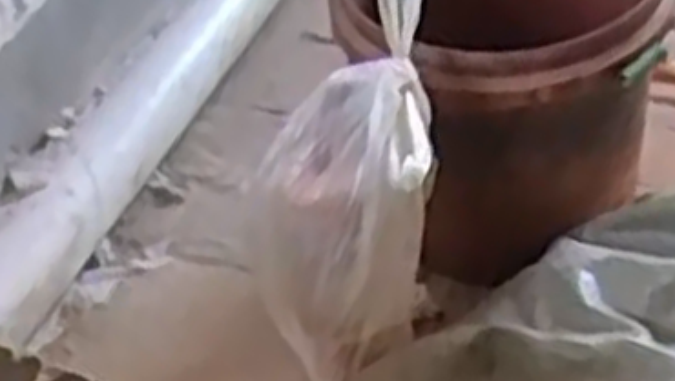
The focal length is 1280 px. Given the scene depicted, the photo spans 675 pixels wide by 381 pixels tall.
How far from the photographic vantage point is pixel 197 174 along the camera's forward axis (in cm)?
115.8

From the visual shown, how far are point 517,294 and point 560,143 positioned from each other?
0.383 feet

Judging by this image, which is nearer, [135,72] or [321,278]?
[321,278]

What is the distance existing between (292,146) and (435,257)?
0.751 feet

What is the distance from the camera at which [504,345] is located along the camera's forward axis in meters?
0.842

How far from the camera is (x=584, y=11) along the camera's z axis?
1041 millimetres

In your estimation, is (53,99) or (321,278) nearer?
(321,278)

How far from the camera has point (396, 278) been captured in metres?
0.894

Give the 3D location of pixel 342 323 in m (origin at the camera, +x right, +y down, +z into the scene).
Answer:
(0.004, 0.095, 0.920)

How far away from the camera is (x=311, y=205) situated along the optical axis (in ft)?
2.772

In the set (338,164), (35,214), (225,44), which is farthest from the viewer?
(225,44)

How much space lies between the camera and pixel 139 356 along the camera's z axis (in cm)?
101.2

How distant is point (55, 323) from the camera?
40.74 inches

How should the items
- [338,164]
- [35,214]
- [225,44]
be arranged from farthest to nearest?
[225,44] > [35,214] > [338,164]

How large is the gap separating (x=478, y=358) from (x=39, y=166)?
423 mm

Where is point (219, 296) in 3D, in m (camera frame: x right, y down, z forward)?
(-0.096, 0.086, 1.067)

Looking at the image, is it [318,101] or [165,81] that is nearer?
[318,101]

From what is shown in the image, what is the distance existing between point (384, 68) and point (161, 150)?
34.5cm

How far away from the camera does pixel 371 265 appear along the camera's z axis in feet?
2.852

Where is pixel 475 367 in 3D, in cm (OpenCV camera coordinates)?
(9.0, 11.6, 84.1)

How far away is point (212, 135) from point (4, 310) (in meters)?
0.275

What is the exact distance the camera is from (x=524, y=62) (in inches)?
33.83

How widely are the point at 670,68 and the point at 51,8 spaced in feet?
1.854
